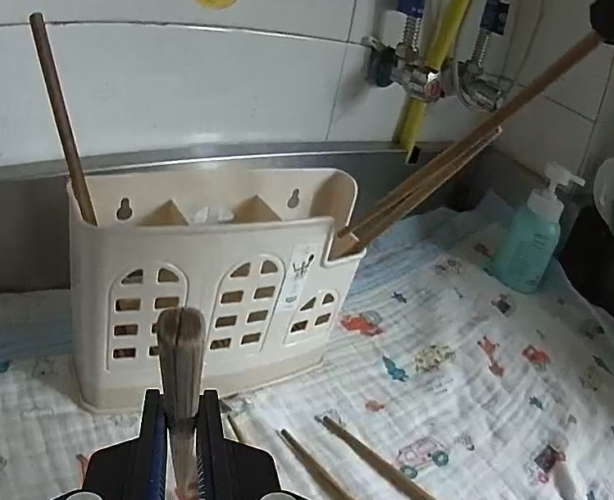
1. How far apart are the surface at (271, 145) and the surface at (160, 286) in real space, point to point (mm)? Roughly is fine.
247 mm
2. Please report the distance between the lens and the surface at (160, 286). Answer in mm. Roughly is fine.
263 mm
3. Can you tell how far the surface at (271, 145) is from the camera (mm)? Roughly is fine.
475 mm
